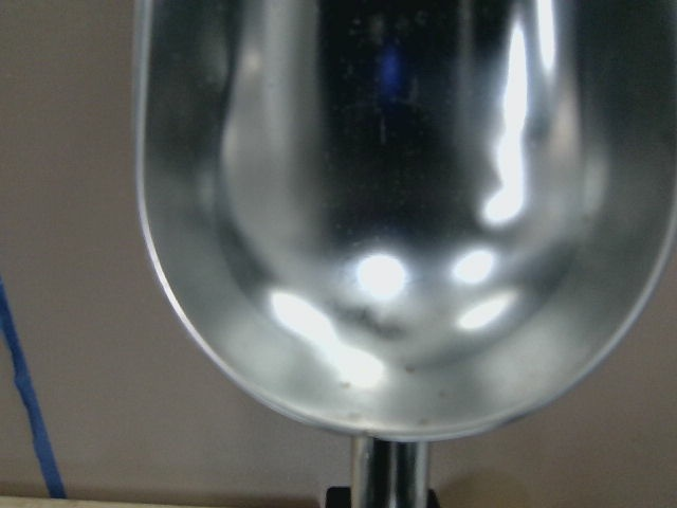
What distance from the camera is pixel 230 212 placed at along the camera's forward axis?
0.434ft

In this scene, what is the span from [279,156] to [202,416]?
16.6cm

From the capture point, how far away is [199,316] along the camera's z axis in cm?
12.3

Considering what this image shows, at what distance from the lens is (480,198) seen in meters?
0.132

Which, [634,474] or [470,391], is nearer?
[470,391]

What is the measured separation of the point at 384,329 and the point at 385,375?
12mm

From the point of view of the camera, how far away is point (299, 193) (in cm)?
13.3

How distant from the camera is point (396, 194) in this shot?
0.132 metres

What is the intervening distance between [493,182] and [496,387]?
5.4cm

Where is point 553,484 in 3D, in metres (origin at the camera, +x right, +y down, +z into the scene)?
(0.113, 0.123, 0.258)

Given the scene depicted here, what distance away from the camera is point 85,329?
0.227 metres

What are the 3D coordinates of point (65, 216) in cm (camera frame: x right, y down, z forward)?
(-11.5, -1.5, 20.4)

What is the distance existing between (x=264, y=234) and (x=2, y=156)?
134 mm

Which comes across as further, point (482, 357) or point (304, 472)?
point (304, 472)

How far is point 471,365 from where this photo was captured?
0.121 metres

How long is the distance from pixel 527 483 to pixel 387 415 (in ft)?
0.632

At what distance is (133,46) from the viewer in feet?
0.564

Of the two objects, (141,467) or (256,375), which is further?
(141,467)

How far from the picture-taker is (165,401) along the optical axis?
0.243 m

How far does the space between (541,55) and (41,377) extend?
25.4 cm

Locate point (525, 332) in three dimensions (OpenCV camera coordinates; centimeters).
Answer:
(4.8, 2.1, 12.6)
